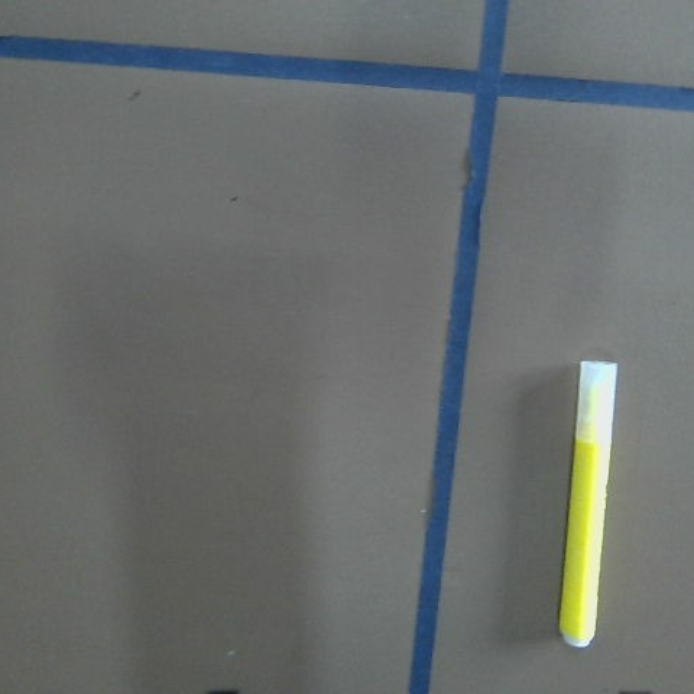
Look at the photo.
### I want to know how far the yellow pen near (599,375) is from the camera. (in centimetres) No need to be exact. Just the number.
30

